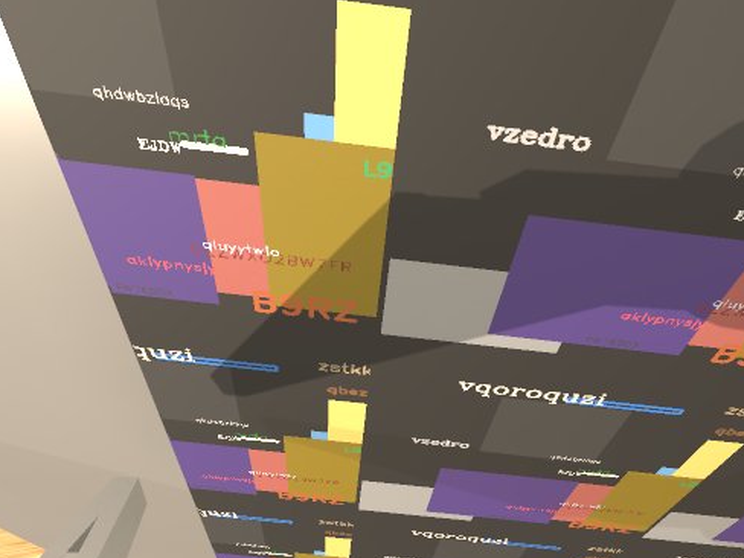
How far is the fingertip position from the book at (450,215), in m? About 0.043 m straight-line.
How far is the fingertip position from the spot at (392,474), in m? About 0.031 m straight-line.
